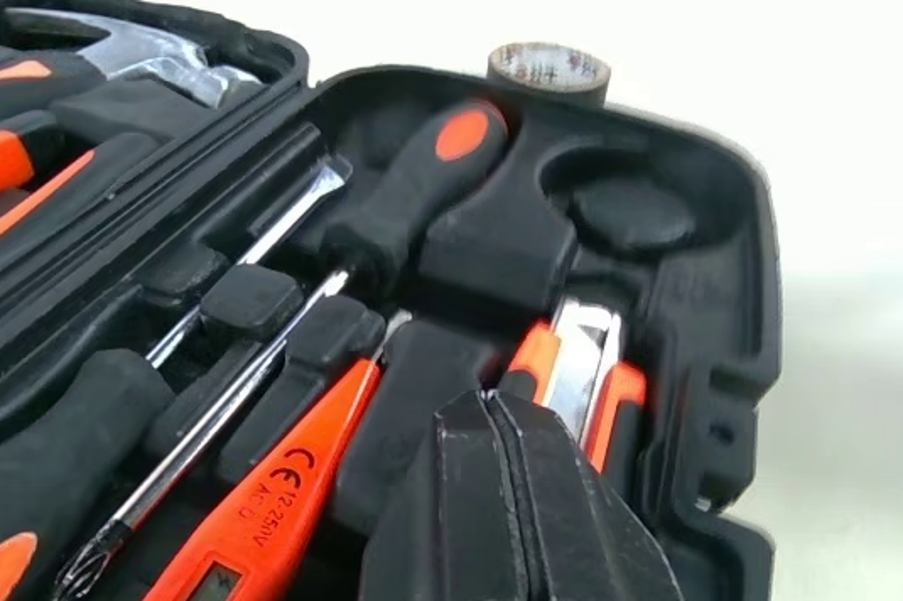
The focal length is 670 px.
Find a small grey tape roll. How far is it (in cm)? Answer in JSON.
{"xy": [547, 66], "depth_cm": 25.3}
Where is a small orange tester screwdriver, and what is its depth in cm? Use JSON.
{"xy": [257, 564], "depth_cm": 10.3}
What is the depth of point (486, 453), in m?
0.071
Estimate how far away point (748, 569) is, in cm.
10.3
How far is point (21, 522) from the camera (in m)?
0.105
